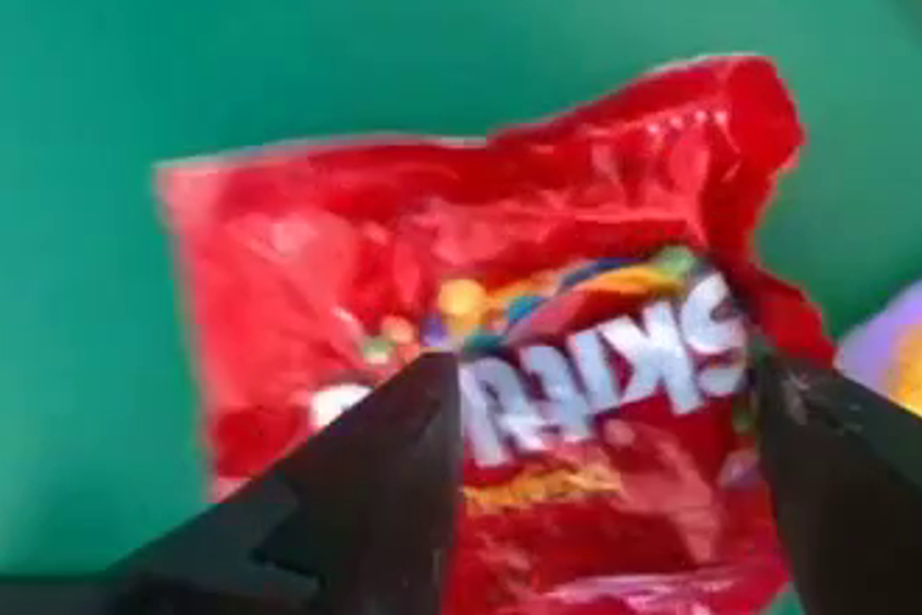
### Is the red candy packet located at (507, 387) positioned to the left or right of the gripper in this frame?
To line up with the red candy packet located at (507, 387), the gripper must shift left.

